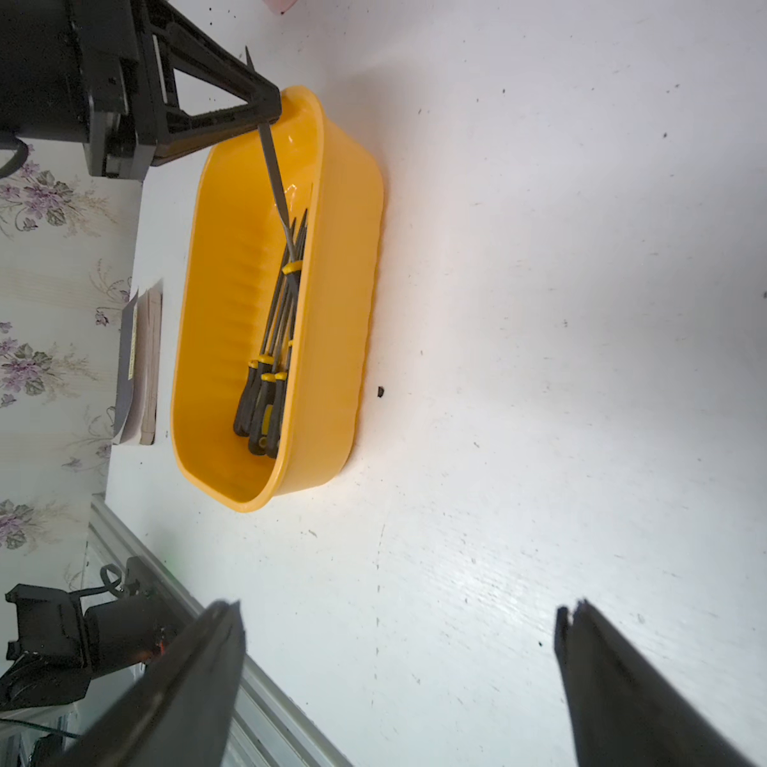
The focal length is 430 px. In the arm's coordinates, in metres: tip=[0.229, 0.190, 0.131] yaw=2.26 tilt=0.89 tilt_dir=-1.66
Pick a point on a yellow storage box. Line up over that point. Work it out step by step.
Yellow storage box: at (344, 265)
Spot straight below the gripper: (582, 534)
Error right in the picture: about -0.119 m
Error up in the picture: about 0.133 m
Picture right, in the arm's axes = (cos(yaw), sin(yaw)) = (cos(2.26), sin(2.26)) = (-0.636, 0.772)
Picture up, in the arm's axes = (-sin(yaw), cos(yaw)) = (-0.772, -0.636)
Move = error right * picture right + error up * picture up = -0.119 * (-0.636, 0.772) + 0.133 * (-0.772, -0.636) = (-0.027, -0.176) m
Goal = tip + move = (0.229, 0.190) + (-0.027, -0.176) = (0.202, 0.014) m
Distance to move = sqrt((-0.027)^2 + (-0.176)^2) = 0.178 m
Lined up before the move (within 0.02 m)? 0.178 >= 0.02, so no
